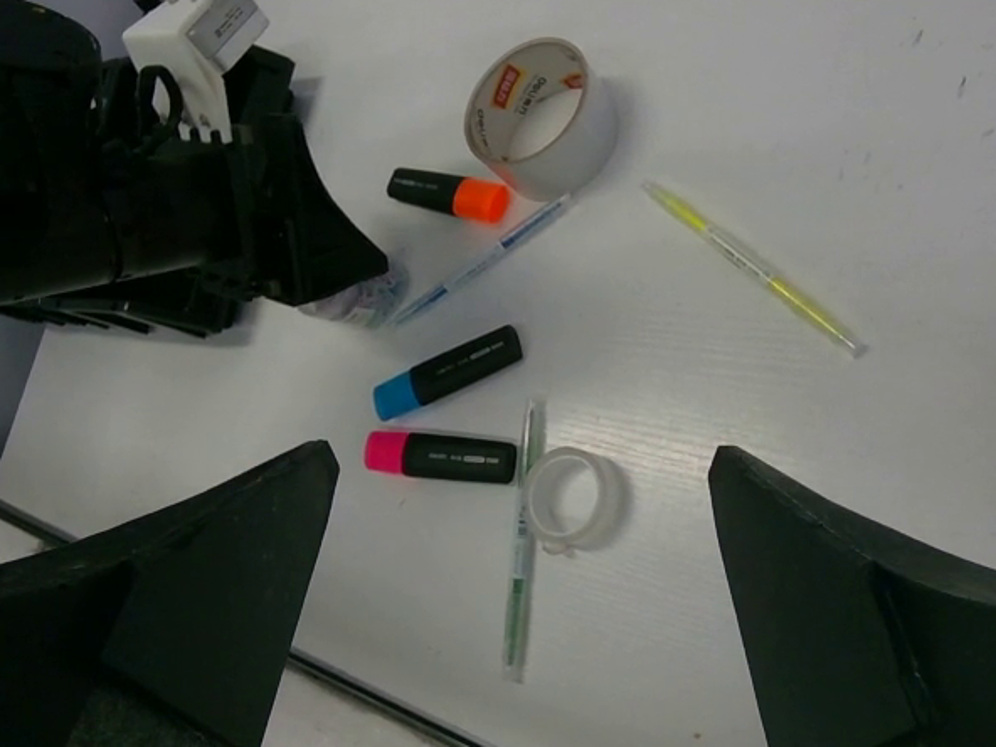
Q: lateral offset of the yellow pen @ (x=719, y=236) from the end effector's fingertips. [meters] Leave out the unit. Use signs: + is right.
0.098
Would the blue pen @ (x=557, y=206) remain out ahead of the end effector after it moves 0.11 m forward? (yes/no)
yes
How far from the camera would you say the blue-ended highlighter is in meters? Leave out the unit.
0.396
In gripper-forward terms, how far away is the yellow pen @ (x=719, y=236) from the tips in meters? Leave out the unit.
0.203
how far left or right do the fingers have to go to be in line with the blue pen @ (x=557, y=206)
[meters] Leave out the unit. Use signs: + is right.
0.012
